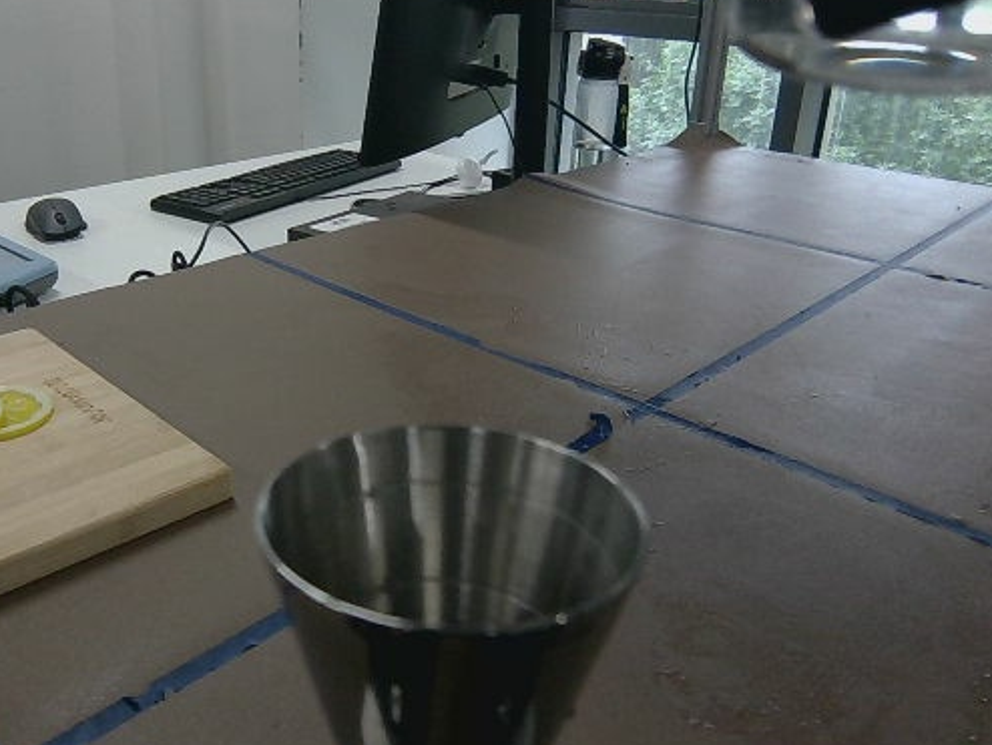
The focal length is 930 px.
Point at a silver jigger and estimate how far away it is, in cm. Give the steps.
Location: (406, 635)
Endpoints: (292, 616), (613, 616)
Span in pixels = 613 - 292 = 321 px
Real span: about 6.2 cm
Distance = focal length * real span / span in pixels = 930 * 6.2 / 321 = 18.0 cm
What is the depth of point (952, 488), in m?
0.480
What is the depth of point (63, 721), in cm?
33.1
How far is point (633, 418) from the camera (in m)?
0.547
